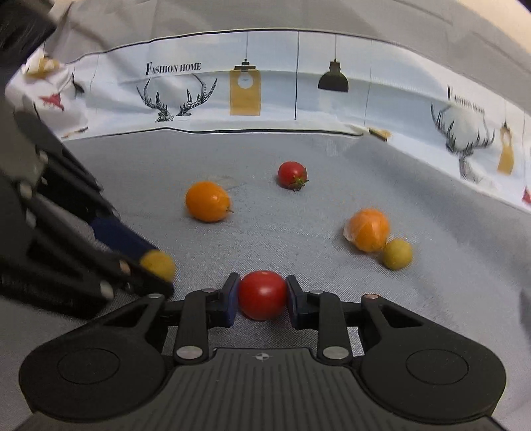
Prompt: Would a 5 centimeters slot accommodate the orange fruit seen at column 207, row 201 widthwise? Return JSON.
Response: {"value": true}

